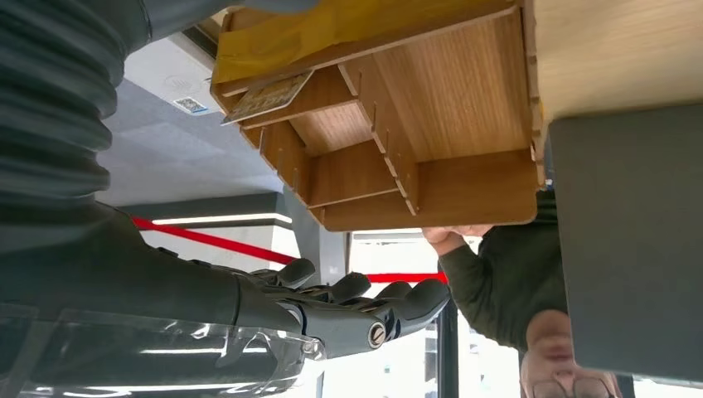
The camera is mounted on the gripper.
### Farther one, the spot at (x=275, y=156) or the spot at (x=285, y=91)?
The spot at (x=275, y=156).

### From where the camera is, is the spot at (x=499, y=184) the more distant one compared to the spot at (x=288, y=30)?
Yes.

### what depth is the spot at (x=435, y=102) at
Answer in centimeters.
26.3 centimetres.

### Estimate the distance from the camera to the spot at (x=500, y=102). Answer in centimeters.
24.9 centimetres.

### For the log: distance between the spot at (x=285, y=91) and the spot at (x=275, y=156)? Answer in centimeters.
8.6 centimetres.

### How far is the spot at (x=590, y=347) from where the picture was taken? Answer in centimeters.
25.1 centimetres.

